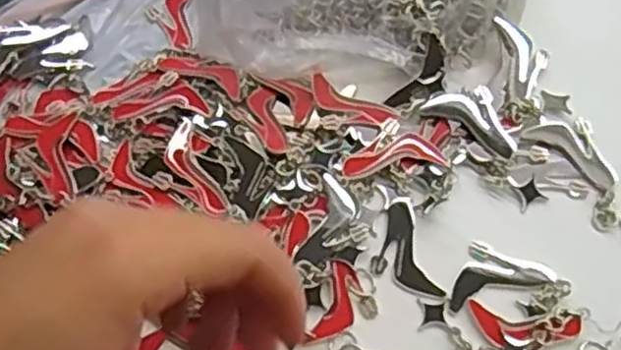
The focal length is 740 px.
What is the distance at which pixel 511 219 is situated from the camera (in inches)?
13.10

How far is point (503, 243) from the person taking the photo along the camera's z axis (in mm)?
328

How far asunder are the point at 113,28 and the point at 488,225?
0.21 meters

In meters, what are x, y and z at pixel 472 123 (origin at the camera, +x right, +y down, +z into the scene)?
(0.076, -0.024, 0.345)

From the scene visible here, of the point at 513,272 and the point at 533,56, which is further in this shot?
the point at 533,56

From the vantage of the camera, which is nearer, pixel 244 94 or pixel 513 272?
pixel 513 272

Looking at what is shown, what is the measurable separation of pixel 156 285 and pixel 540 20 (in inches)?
10.22

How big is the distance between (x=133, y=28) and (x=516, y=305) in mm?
231

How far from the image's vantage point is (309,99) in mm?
350

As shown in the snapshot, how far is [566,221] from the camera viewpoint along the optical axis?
0.33 metres

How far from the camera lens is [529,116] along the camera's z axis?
1.149ft

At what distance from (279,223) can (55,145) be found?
0.11 m

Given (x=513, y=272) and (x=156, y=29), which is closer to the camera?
(x=513, y=272)

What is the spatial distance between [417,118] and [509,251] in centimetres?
7.6

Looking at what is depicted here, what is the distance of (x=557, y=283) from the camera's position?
0.32 metres

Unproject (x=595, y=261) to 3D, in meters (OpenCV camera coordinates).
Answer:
(0.127, 0.038, 0.325)

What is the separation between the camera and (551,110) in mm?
353

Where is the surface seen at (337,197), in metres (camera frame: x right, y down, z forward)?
(0.012, 0.010, 0.330)

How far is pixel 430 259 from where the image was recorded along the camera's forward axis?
32.4 cm

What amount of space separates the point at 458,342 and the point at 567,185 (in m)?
0.09

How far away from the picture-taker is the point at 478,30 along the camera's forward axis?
0.37 meters
